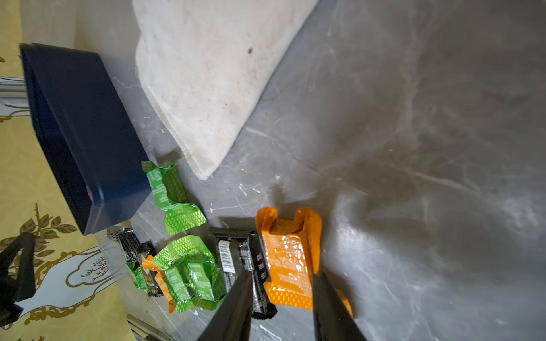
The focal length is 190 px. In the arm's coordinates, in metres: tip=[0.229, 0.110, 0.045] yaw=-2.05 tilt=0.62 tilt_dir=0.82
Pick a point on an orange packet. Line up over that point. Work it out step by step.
Orange packet: at (289, 259)
Where the gripper would land: (301, 253)
Error right in the image ≈ -0.008 m
Error up in the image ≈ -0.009 m
Image right, in the arm's axes = (cos(yaw), sin(yaw)) = (cos(-2.05), sin(-2.05)) = (-0.461, -0.887)
Image up, in the arm's axes = (-sin(yaw), cos(yaw)) = (0.887, -0.461)
Move = error right × image right + error up × image up = -0.008 × (-0.461, -0.887) + (-0.009) × (0.887, -0.461) = (-0.004, 0.011) m
Goal = tip + move = (0.229, 0.110) + (-0.004, 0.011) = (0.225, 0.121) m
Length of the move = √((-0.004)² + 0.011²) = 0.012 m
Lined up to begin with (within 0.02 m)? 0.012 < 0.02, so yes
